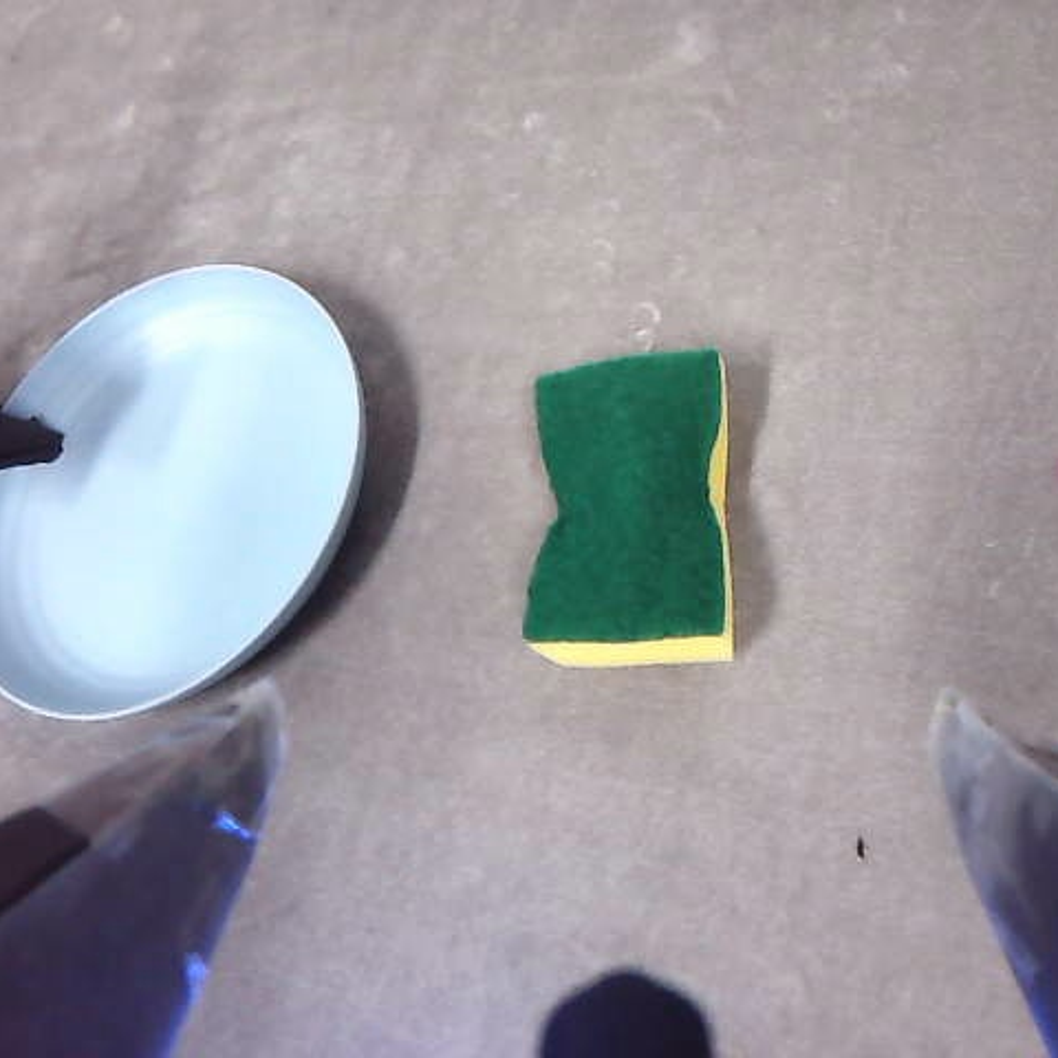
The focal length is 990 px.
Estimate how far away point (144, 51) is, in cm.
55.2
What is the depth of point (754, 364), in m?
0.359
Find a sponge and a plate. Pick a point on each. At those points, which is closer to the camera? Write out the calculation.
Sponge: pixel (633, 505), depth ≈ 31.8 cm
Plate: pixel (153, 497), depth ≈ 42.9 cm
Compare the depths: 31.8 < 42.9
Closer: sponge
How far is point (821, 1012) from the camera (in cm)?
28.1
